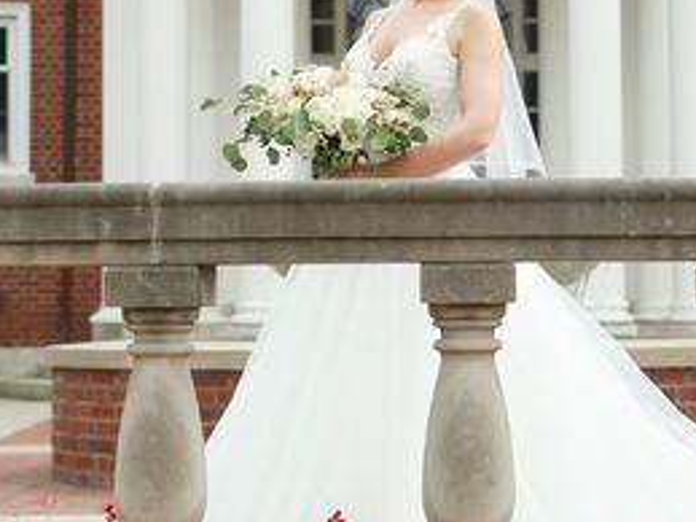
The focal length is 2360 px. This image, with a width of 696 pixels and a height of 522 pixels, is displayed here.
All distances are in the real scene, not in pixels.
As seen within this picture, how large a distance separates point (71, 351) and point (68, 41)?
415 inches

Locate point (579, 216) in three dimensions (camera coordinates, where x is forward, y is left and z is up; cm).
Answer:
(533, -52, 10)

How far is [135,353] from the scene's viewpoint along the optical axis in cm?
535

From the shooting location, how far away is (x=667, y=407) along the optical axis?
812 centimetres

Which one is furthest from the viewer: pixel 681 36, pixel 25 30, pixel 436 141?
pixel 25 30

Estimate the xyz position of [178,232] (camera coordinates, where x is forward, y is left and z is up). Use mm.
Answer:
(5373, 384, 65)

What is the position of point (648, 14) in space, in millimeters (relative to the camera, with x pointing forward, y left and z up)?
(21991, -2830, 2308)

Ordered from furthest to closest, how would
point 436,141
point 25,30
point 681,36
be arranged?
1. point 25,30
2. point 681,36
3. point 436,141

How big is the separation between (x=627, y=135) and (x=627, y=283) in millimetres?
1712

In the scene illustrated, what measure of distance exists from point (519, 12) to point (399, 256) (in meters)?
18.7

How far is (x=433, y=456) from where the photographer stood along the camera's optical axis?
523 centimetres

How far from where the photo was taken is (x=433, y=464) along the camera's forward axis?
5.23 metres

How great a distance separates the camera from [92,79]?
78.3 feet

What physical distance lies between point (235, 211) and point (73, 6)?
733 inches

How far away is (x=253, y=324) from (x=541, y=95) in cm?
736

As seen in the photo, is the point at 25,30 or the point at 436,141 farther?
the point at 25,30

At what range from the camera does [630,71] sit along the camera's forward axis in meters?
22.6

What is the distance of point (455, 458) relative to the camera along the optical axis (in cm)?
521

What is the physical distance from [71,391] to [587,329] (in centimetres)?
611

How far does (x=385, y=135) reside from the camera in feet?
23.3

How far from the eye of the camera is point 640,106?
875 inches

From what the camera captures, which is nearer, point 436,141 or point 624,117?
point 436,141
